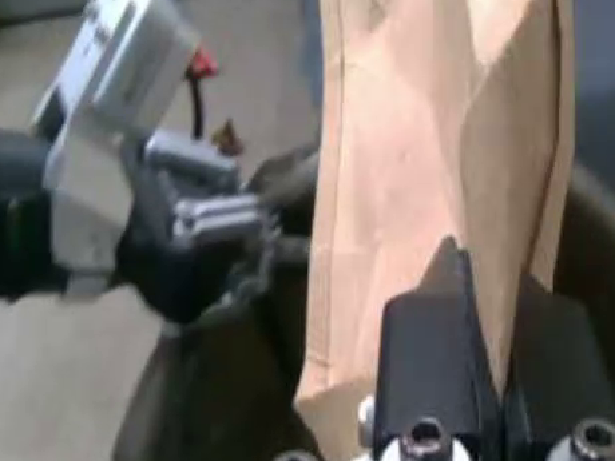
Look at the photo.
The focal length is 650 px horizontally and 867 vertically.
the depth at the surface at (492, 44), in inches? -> The depth is 4.5 inches.
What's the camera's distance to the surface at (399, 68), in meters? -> 0.171 meters, roughly.
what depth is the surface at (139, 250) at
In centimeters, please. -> Somewhere near 35.3 centimeters.
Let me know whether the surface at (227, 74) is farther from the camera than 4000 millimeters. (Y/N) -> N.
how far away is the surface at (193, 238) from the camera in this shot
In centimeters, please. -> About 34.4 centimeters.
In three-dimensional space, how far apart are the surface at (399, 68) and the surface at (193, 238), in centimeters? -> roughly 19.4 centimeters
